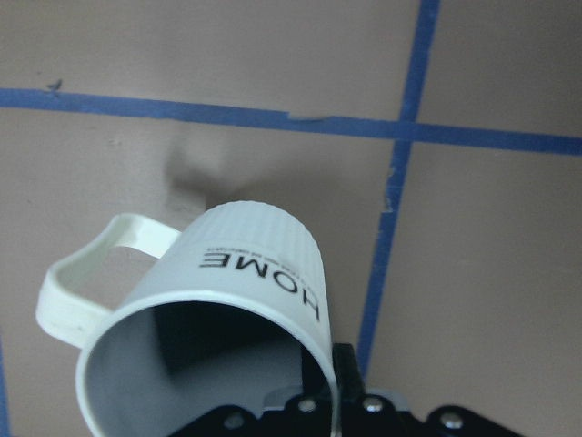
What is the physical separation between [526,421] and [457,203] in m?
0.168

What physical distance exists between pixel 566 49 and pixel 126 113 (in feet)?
0.763

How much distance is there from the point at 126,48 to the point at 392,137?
0.484 ft

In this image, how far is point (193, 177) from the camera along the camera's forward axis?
0.785 ft

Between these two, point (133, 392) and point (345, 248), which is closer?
point (133, 392)

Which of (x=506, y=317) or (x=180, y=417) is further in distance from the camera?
(x=506, y=317)

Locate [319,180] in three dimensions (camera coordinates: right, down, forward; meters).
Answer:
(0.015, -0.022, 0.239)

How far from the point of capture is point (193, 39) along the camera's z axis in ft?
0.710

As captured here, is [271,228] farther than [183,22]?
No

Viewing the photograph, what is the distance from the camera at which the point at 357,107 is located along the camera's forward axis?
0.226m

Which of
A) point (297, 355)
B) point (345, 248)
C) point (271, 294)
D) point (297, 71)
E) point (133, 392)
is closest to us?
point (271, 294)

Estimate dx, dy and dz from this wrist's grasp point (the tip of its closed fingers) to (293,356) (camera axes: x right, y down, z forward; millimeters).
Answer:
(-12, 7, 40)

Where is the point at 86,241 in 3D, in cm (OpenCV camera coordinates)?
(-12.4, 1.3, 25.2)

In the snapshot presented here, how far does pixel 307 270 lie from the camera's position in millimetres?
163

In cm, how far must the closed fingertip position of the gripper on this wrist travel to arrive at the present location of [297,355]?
4.1

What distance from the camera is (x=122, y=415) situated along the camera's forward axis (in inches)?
5.79

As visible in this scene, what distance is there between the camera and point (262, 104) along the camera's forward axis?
0.226m

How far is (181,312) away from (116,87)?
0.405 feet

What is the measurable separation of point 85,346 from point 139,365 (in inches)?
1.66

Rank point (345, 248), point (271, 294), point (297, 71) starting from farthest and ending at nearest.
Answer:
1. point (345, 248)
2. point (297, 71)
3. point (271, 294)

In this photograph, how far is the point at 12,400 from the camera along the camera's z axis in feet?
0.950

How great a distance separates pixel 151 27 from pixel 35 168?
0.341 ft

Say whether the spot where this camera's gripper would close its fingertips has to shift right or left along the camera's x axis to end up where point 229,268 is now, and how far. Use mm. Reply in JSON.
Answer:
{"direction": "left", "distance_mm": 33}

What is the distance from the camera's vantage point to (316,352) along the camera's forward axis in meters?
0.128

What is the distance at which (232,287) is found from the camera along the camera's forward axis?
4.91 inches

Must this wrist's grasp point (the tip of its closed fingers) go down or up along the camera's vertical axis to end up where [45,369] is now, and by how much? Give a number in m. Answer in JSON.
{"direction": "down", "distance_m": 0.042}

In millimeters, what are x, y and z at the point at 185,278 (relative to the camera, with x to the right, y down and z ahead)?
(-32, 17, 127)
